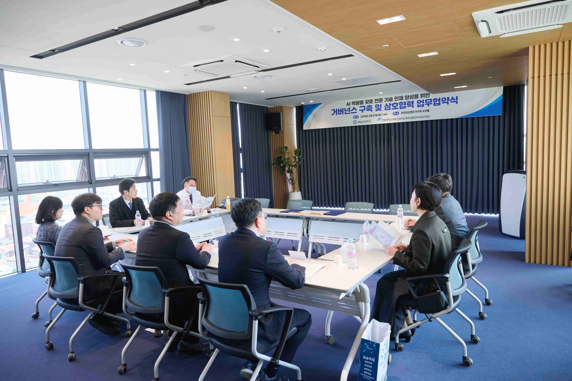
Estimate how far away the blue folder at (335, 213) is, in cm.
514.0
